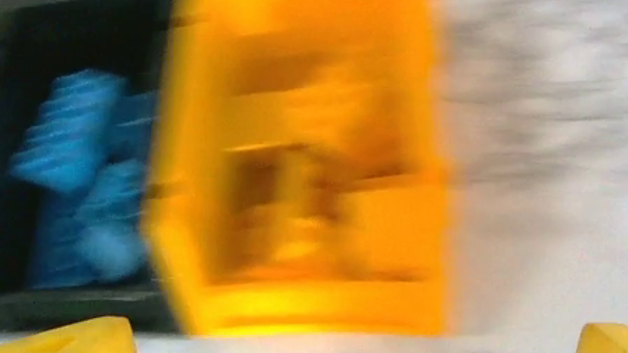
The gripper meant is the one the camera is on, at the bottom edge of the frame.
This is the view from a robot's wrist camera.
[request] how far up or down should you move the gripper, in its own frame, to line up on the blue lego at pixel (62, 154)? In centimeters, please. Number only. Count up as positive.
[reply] -5.8
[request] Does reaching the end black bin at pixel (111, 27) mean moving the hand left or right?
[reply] left
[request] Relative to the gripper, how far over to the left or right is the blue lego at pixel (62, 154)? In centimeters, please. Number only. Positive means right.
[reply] -15.7
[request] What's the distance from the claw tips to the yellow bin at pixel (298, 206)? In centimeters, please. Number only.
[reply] 16.5
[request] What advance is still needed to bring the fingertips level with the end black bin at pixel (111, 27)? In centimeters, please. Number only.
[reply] 24.4
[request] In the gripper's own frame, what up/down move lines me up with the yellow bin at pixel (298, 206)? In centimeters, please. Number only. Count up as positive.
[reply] -6.4
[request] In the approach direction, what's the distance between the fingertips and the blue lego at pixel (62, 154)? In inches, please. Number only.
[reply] 7.5
